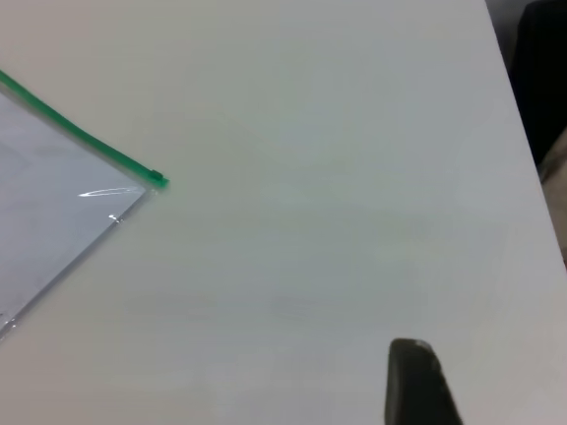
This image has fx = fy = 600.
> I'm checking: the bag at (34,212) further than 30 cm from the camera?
Yes.
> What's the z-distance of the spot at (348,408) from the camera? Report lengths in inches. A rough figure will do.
I'd say 18 in.
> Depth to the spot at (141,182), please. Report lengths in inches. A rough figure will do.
Close to 21 in.
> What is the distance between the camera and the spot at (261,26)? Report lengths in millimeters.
Around 656 mm.
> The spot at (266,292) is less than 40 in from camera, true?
Yes.
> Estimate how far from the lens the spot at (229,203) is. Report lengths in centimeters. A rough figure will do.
Depth: 54 cm.
